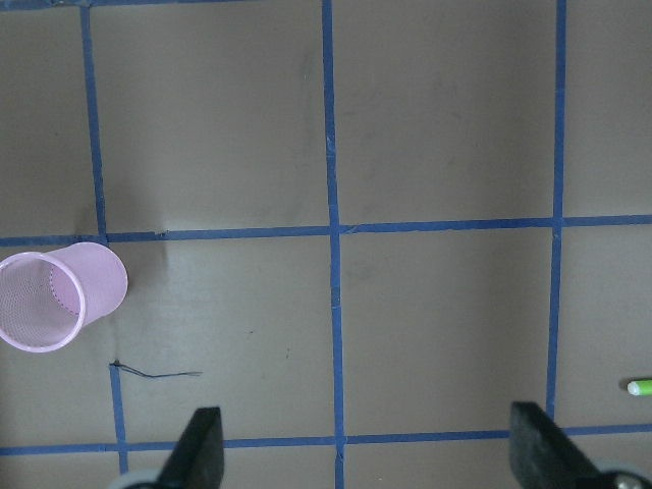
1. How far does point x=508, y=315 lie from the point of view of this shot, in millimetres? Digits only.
517
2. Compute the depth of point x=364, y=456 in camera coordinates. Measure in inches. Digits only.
21.1
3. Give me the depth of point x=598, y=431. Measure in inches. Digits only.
21.1
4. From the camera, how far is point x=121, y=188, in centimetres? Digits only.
49.6
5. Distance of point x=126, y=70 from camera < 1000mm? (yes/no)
Yes.
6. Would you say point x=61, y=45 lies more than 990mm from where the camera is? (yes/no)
No.
